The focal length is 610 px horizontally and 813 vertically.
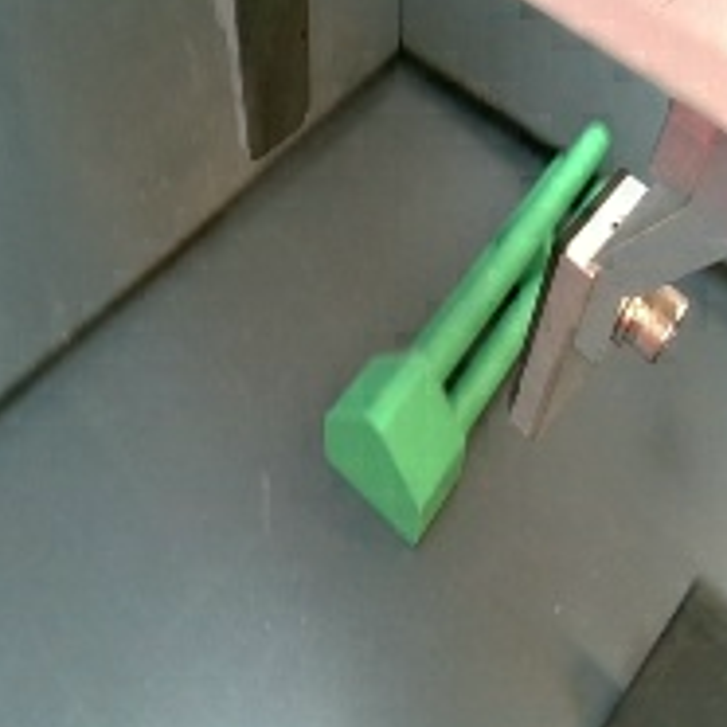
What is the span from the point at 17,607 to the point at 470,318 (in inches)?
6.48

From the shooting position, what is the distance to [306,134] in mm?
292

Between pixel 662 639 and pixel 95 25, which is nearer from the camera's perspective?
pixel 662 639

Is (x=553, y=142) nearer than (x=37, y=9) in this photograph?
No

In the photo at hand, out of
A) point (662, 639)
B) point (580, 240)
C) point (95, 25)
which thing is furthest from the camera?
point (95, 25)

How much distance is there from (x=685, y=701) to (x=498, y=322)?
0.12 m

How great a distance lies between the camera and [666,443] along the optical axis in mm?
221

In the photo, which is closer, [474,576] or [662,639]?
[662,639]

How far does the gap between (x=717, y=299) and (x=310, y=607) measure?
18.8cm

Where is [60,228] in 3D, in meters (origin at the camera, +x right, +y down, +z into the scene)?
(-0.115, -0.039, 0.230)

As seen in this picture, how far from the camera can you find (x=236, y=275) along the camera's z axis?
25.8 centimetres

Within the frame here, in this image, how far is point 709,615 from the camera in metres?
0.16

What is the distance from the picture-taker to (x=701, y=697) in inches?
6.27

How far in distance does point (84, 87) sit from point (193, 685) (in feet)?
0.56

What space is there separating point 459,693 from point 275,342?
11.8 cm

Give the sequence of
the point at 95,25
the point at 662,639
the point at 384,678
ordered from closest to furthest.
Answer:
the point at 662,639 → the point at 384,678 → the point at 95,25

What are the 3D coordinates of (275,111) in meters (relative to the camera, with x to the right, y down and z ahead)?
(-0.021, -0.045, 0.146)

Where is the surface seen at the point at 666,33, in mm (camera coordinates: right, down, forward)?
(33, -27, 66)

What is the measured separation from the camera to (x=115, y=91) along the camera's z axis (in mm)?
238

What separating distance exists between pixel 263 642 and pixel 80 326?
12.0cm

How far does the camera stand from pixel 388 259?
10.28 inches

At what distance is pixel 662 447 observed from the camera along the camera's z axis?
8.67 inches

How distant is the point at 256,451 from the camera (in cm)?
22.0
